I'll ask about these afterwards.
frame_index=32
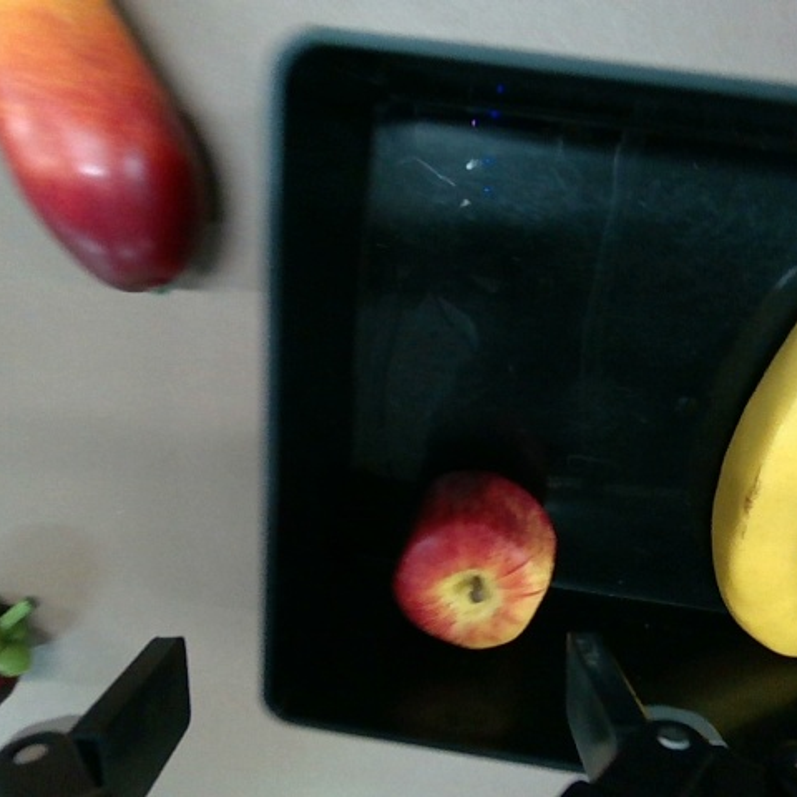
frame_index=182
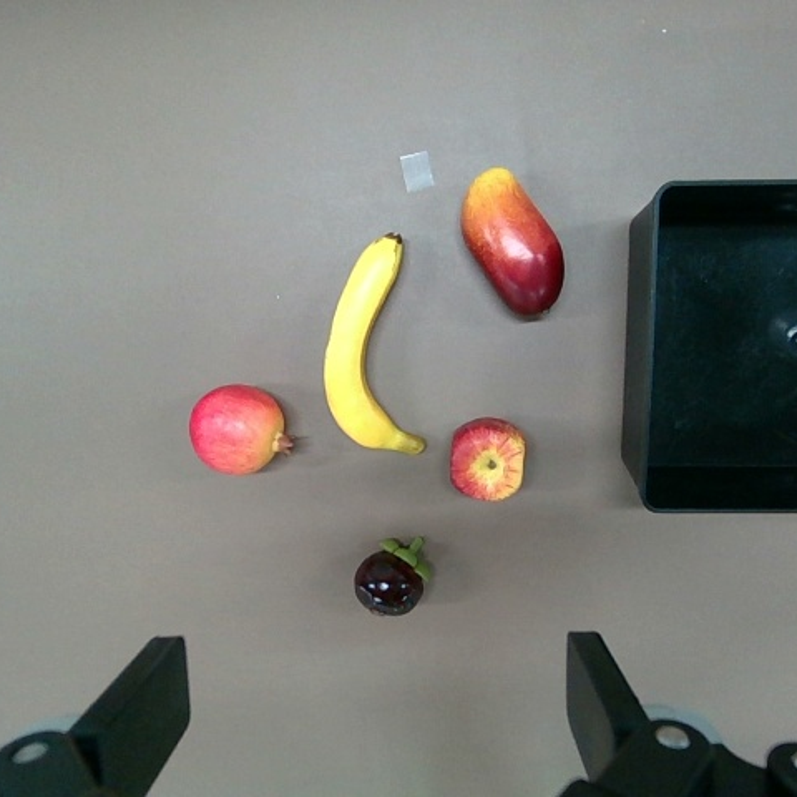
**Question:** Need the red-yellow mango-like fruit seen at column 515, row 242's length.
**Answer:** 117mm

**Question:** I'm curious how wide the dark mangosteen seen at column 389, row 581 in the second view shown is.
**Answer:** 66mm

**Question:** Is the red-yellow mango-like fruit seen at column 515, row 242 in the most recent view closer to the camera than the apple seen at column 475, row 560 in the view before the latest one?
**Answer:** nope

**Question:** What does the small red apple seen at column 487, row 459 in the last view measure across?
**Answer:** 60mm

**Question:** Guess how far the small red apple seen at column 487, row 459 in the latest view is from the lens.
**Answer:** 516mm

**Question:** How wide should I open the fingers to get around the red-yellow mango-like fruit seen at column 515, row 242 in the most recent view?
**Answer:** 61mm

